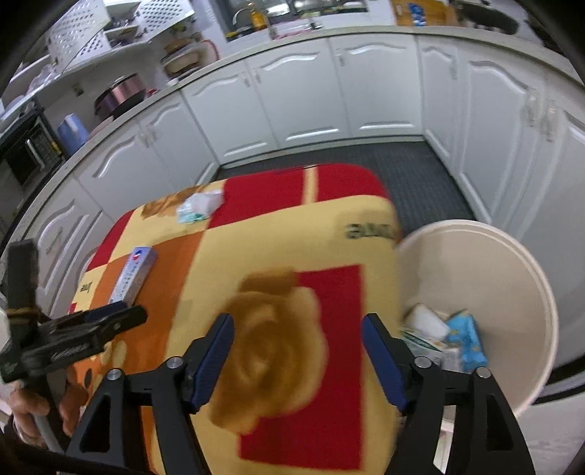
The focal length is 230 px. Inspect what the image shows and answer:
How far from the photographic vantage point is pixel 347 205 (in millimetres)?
220

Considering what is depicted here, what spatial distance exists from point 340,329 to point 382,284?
0.160 feet

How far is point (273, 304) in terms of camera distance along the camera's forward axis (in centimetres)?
18.1

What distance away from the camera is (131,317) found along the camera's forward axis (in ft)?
0.541

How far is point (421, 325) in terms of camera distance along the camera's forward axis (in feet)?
1.213

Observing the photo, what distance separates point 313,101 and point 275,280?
1.235m

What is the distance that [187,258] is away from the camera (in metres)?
0.246

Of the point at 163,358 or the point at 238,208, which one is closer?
the point at 163,358

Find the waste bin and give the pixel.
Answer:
(512, 263)

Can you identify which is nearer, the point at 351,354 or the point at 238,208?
the point at 351,354

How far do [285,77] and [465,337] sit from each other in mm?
1326

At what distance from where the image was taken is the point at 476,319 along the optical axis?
0.314m

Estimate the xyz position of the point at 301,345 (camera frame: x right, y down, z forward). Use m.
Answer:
(0.006, 0.062, 0.155)

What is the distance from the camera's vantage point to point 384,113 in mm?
1015

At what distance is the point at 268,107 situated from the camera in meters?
1.087

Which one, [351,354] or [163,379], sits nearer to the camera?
[163,379]

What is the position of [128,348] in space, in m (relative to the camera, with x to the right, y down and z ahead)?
(-0.192, 0.103, 0.195)

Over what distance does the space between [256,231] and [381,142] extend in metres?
1.302
